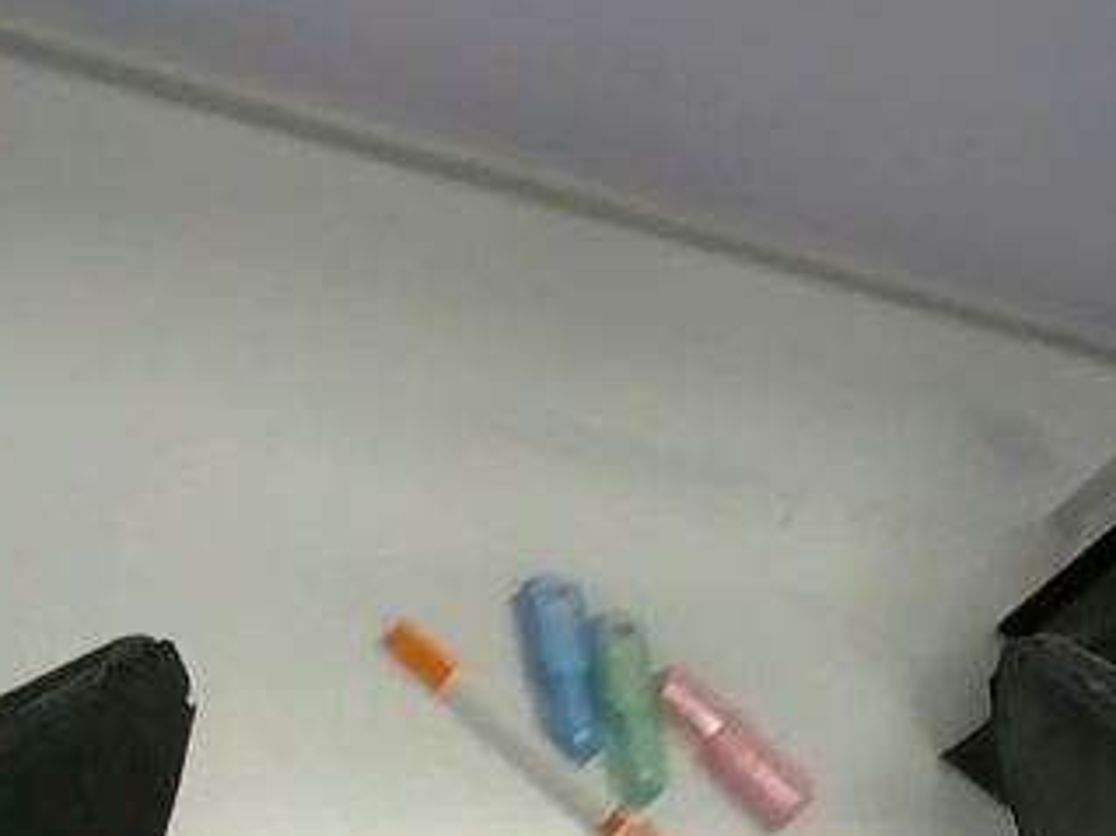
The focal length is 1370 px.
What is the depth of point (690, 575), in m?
0.652
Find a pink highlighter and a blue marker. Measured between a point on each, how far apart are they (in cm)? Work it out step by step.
Pink highlighter: at (718, 736), depth ≈ 59.1 cm
Blue marker: at (547, 606), depth ≈ 59.0 cm
Gap across the image ≈ 9.3 cm
Depth gap = 59.1 − 59.0 = 0.1 cm
Straight-line distance = √(gap across the image² + depth gap²) = √(9.3² + 0.1²) = 9.3 cm
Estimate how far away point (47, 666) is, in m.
0.491
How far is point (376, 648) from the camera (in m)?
0.554
